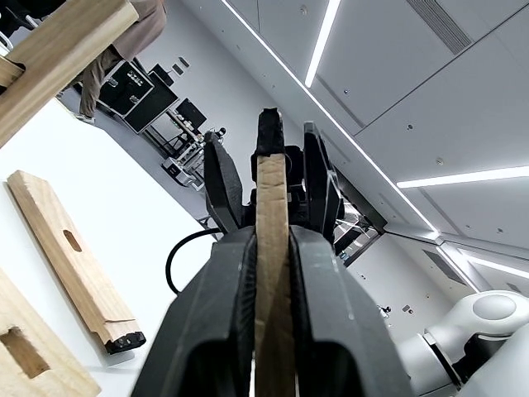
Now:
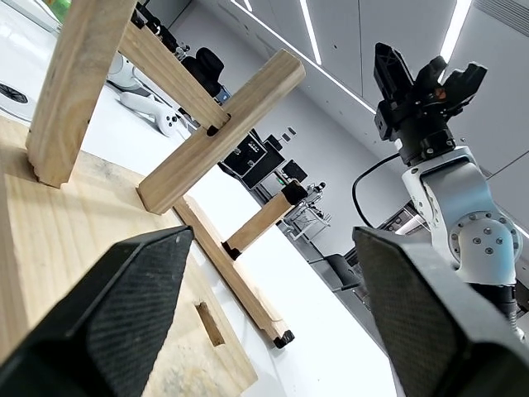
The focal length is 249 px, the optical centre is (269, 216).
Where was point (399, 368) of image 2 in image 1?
on the gripper
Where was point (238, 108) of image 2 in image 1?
[36, 57]
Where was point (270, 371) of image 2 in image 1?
[130, 365]
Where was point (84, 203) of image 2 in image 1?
out of view
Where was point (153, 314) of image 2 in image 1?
on the gripper
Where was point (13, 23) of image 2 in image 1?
out of view
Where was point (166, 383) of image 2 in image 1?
out of view
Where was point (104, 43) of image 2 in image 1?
out of view
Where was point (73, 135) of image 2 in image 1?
out of view
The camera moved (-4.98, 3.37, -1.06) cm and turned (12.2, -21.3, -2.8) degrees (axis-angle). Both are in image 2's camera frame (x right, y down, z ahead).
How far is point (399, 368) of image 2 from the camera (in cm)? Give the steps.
Match in image 1: it moves with the camera, so can't triangulate
Depth by eye ≈ 6.8 cm
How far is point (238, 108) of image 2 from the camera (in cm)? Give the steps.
Match in image 1: (36, 57)
Lens distortion: small
With the camera's turn undone = (36, 57) rotated by (-12.2, 21.3, 2.8) degrees = (186, 141)
Parallax in x = 186 − 238 = -52 px
Pixels from centre = 186 − 269 = -83 px
Depth = (focal length × move right − pixels from centre × move ahead) ÷ parallax = (249 × (-4.98) − (-83) × (-1.06)) ÷ (-52) = (-1240.02 − 87.98) ÷ (-52) = -1328 ÷ (-52) = 25.5 cm
